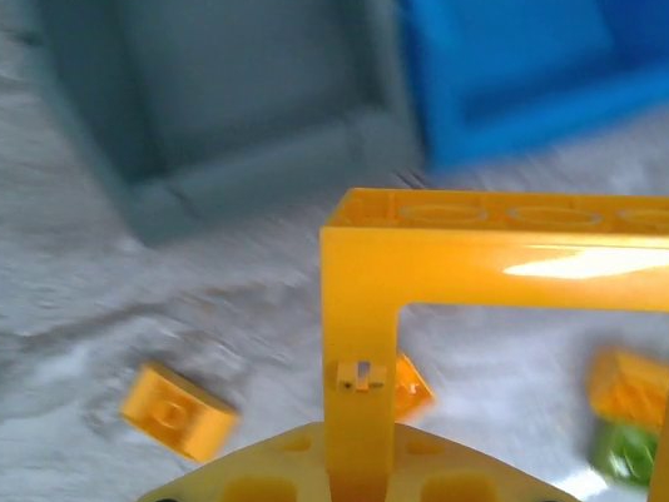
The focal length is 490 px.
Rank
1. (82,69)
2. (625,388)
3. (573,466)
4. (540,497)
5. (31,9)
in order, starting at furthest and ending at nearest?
1. (573,466)
2. (625,388)
3. (82,69)
4. (31,9)
5. (540,497)

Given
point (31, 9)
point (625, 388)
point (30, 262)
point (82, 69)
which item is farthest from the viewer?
point (30, 262)

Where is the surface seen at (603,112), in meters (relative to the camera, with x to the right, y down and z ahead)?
(0.133, -0.069, 0.240)

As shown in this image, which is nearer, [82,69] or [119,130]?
[82,69]

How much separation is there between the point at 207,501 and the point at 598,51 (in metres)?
0.329

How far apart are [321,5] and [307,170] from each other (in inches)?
5.08

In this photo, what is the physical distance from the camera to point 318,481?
6.6 cm

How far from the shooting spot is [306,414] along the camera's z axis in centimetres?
28.6

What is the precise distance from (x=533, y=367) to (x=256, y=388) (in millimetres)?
163

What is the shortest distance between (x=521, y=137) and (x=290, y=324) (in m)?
0.164

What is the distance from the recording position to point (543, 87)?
0.970 feet

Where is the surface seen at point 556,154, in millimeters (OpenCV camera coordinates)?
(135, -58, 294)

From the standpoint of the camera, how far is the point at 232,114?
1.006 ft

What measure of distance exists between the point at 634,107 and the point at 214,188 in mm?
214

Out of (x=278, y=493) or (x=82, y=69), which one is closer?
(x=278, y=493)

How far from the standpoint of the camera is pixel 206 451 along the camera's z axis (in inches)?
10.69

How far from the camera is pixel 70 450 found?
29.3cm

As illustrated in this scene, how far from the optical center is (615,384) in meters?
0.250

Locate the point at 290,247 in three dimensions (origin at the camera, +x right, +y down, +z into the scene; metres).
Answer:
(-0.027, -0.002, 0.298)

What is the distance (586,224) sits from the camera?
6.1cm

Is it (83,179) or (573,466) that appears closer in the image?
(573,466)

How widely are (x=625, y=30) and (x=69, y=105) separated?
0.297 metres

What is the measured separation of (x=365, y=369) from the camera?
0.209 feet
